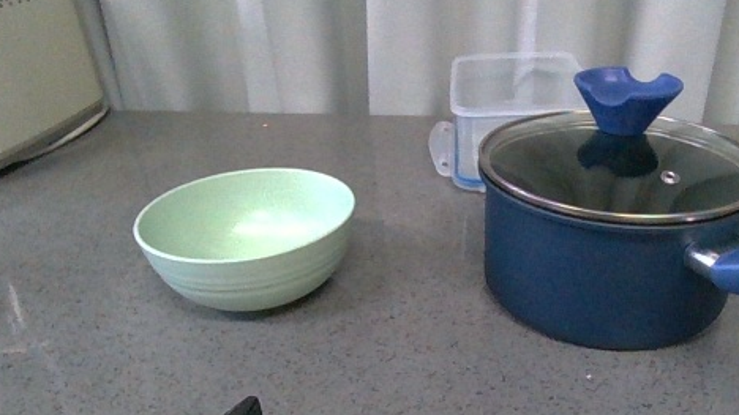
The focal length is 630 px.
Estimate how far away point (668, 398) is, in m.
0.333
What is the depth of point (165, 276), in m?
0.367
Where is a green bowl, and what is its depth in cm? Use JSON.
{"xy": [248, 239], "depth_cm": 45.4}
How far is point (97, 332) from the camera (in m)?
0.384
